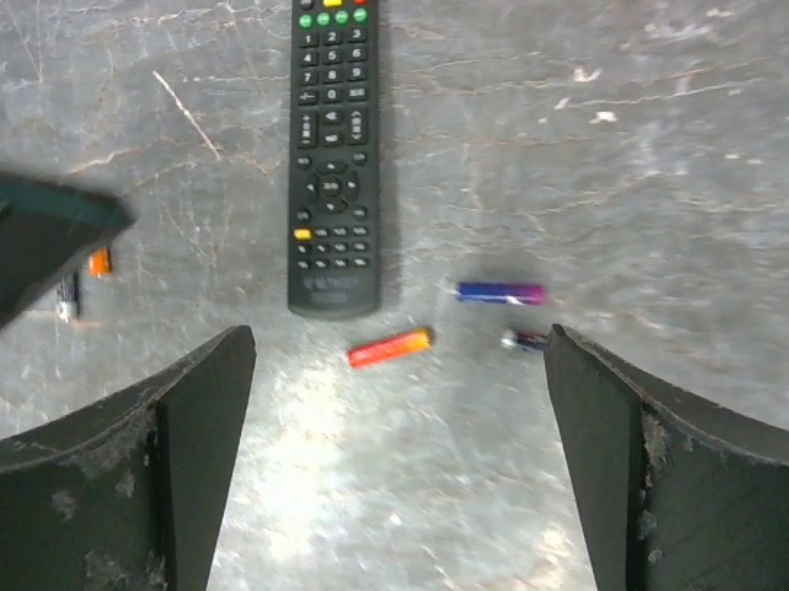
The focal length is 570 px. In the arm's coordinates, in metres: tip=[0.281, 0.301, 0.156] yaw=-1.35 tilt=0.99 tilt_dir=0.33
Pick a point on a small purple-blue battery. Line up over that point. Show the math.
Small purple-blue battery: pixel (484, 292)
Where the gripper would land: (446, 333)
Offset right in the picture ≈ 0.020 m
Offset up in the picture ≈ 0.020 m
Picture right, in the arm's axes = (cos(yaw), sin(yaw)) = (cos(-1.35), sin(-1.35)) = (0.219, -0.976)
Picture up, in the arm's axes = (-sin(yaw), cos(yaw)) = (0.976, 0.219)
Move = offset right × picture right + offset up × picture up = 0.020 × (0.219, -0.976) + 0.020 × (0.976, 0.219) = (0.024, -0.015) m
New position = tip + move = (0.281, 0.301) + (0.024, -0.015) = (0.305, 0.286) m
Length of the move = √(0.024² + (-0.015)²) = 0.028 m
Lined up before the move (within 0.02 m)? 0.028 ≥ 0.02, so no
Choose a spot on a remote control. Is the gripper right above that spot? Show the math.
Remote control: pixel (336, 7)
Where the gripper would land: (446, 333)
Offset right in the picture ≈ -0.052 m
Offset up in the picture ≈ 0.170 m
Picture right, in the arm's axes = (cos(yaw), sin(yaw)) = (cos(-1.35), sin(-1.35)) = (0.219, -0.976)
Picture up, in the arm's axes = (-sin(yaw), cos(yaw)) = (0.976, 0.219)
Move = offset right × picture right + offset up × picture up = -0.052 × (0.219, -0.976) + 0.170 × (0.976, 0.219) = (0.155, 0.088) m
New position = tip + move = (0.281, 0.301) + (0.155, 0.088) = (0.436, 0.389) m
Length of the move = √(0.155² + 0.088²) = 0.178 m
Lined up (within 0.02 m)? 0.178 ≥ 0.02, so no
